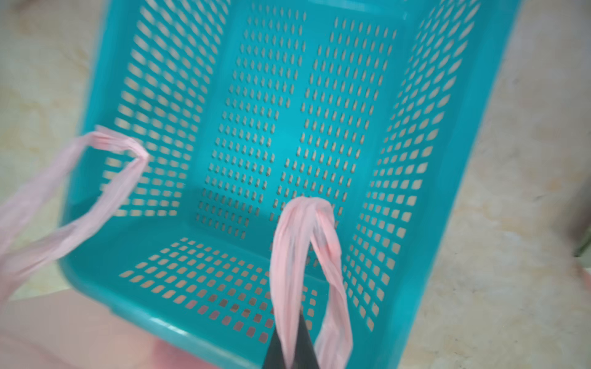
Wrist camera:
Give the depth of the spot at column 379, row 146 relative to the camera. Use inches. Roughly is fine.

Roughly 8 inches from the viewpoint.

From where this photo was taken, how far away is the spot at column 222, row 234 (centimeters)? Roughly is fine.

That's 24 centimeters.

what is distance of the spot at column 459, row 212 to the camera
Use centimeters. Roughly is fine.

21 centimeters from the camera.

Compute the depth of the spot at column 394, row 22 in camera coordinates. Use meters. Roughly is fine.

Somewhere near 0.21 meters.

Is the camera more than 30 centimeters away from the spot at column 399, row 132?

no

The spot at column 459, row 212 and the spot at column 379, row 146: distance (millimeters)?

~101 millimeters

